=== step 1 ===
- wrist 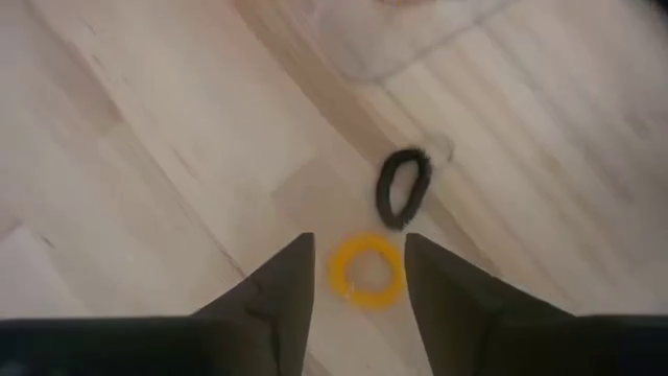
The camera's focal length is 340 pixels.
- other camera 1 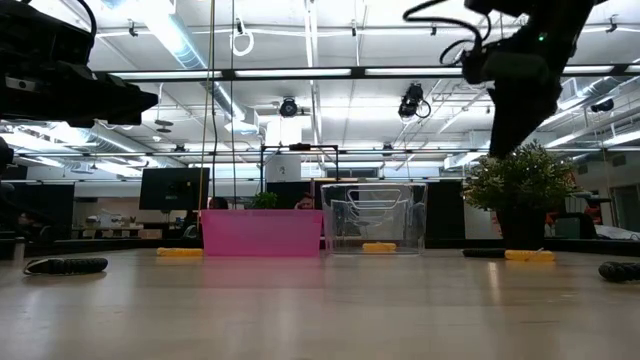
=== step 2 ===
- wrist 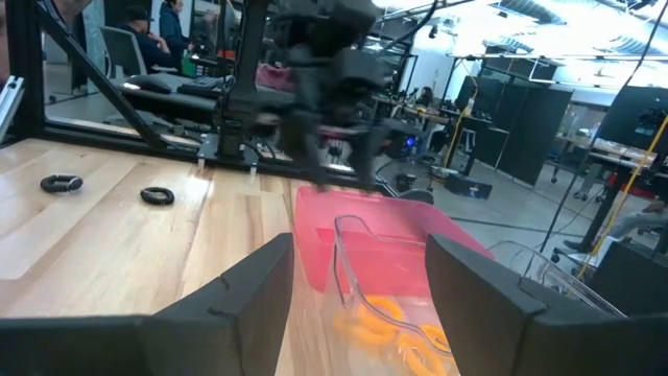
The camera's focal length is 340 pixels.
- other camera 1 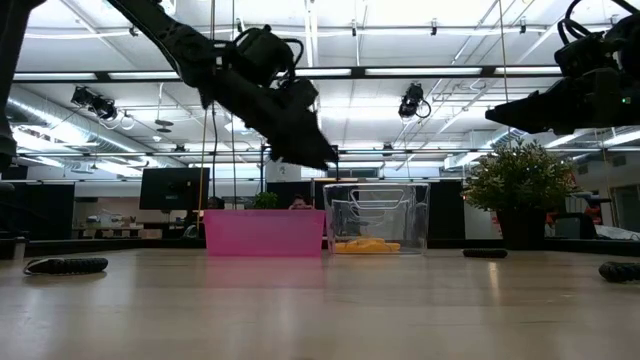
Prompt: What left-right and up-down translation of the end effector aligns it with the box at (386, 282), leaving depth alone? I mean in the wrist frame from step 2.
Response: Shift 57 mm to the right and 195 mm down.

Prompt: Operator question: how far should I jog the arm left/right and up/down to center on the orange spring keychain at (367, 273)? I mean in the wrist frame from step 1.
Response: 15 mm to the right and 81 mm down to line up with the orange spring keychain at (367, 273).

